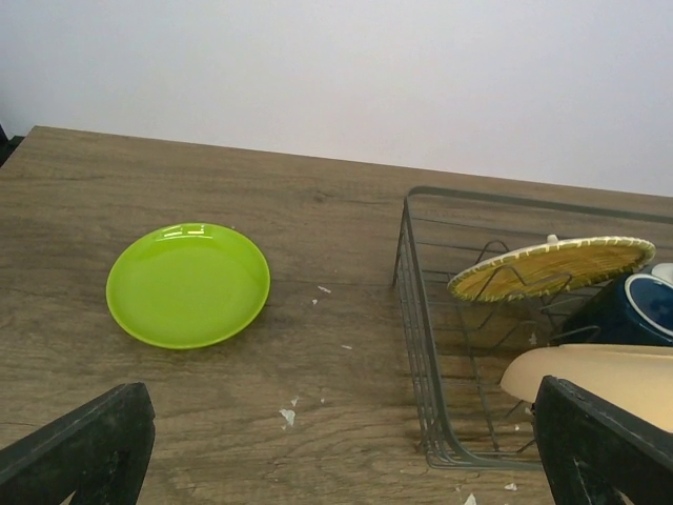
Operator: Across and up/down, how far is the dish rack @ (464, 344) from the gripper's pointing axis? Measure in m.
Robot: Go 0.127 m right and 0.191 m down.
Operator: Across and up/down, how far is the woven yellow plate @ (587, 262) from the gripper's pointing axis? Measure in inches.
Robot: Go 8.7 in right and 3.5 in down.
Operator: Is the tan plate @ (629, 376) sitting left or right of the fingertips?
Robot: Should be right.
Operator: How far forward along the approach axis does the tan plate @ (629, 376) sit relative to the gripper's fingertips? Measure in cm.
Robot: Approx. 8.4 cm.
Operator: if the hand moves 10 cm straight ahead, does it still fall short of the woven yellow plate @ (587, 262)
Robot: yes
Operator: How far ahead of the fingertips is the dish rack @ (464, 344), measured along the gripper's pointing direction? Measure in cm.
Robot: I'd say 27.7 cm.
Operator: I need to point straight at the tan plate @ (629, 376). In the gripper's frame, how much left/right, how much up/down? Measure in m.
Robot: The gripper should go 0.140 m right and 0.065 m down.
